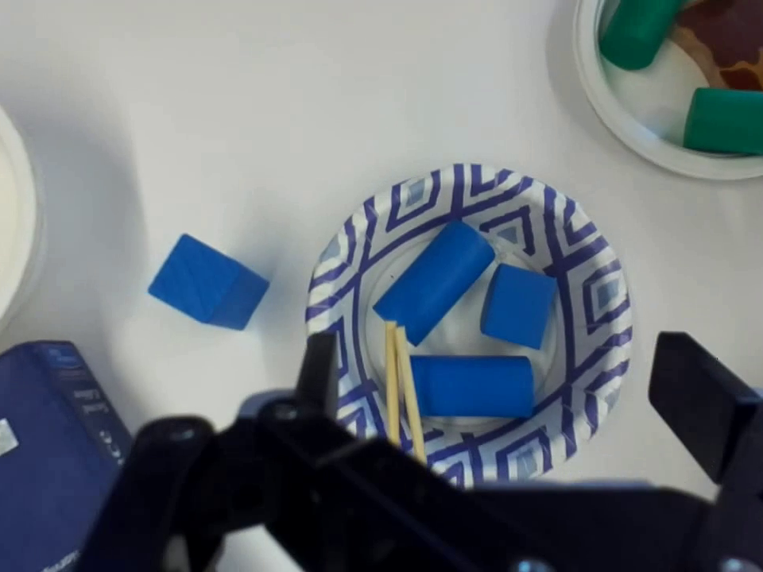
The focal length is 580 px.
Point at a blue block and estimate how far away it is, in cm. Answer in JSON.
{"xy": [204, 284], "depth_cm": 24.0}
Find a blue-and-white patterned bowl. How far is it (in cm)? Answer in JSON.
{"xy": [543, 235], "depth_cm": 26.6}
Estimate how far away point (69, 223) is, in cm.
30.0
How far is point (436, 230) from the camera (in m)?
0.29
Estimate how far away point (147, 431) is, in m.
0.11
